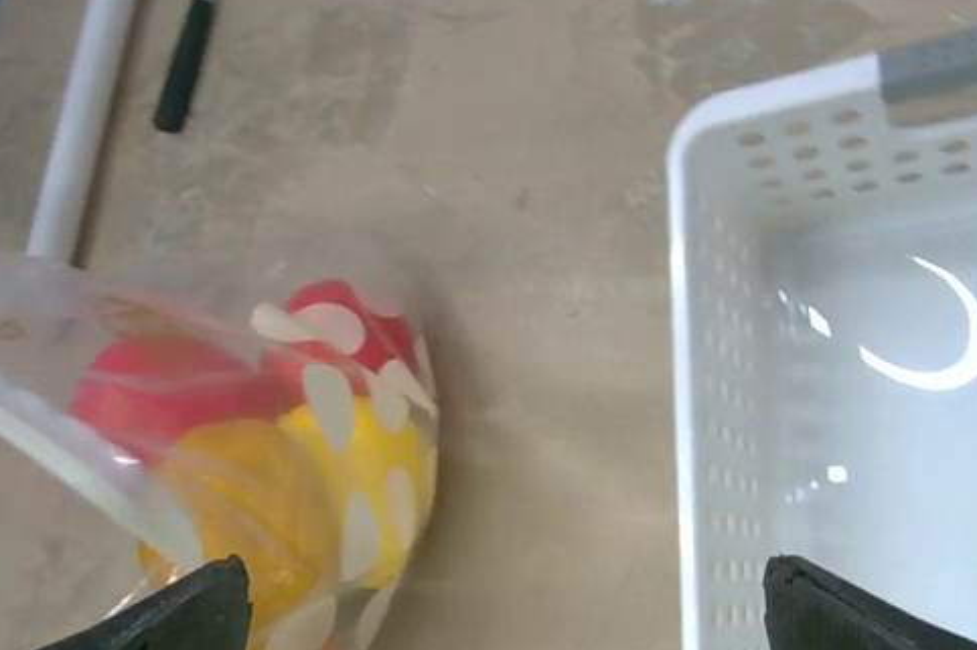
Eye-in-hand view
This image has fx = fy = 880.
Suppose the image were accidentally flipped left-to-right. On which side of centre would the red fruit at [163, 385] then be, left or right?
right
If the camera image were accidentally flipped horizontally twice, which side of the gripper would the red fruit at [163, 385] be on, left or right?
left
